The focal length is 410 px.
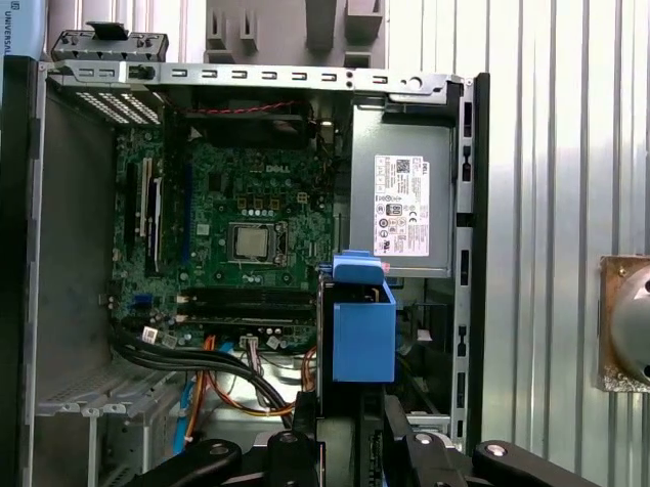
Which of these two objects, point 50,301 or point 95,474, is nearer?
point 95,474

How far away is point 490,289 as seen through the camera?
0.473 metres

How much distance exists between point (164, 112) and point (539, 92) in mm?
422

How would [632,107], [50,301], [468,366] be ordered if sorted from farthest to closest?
1. [632,107]
2. [50,301]
3. [468,366]

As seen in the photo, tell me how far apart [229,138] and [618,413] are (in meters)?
0.537

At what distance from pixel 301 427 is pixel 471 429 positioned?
0.740 ft

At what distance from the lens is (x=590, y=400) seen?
18.57 inches

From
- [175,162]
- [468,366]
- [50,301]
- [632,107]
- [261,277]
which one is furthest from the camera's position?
[632,107]

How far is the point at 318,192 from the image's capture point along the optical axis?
0.452 meters

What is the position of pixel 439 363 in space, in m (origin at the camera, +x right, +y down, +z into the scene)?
(0.100, 0.105, 0.352)

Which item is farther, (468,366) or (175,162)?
(175,162)

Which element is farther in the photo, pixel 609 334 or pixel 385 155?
pixel 609 334

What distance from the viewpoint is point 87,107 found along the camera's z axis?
0.388 m

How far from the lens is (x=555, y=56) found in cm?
48.2

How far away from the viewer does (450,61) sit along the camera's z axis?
0.479 metres

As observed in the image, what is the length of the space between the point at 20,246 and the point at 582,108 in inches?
22.99

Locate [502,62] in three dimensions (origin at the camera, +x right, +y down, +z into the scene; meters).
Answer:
(0.210, -0.214, 0.479)

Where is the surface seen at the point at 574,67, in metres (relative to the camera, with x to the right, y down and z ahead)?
(0.298, -0.211, 0.481)

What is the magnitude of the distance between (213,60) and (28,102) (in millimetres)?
192

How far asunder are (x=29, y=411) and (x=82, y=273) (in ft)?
0.459

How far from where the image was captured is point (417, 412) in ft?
1.055

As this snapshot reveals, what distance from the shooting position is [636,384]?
1.503ft

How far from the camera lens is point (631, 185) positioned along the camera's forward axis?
0.478 meters
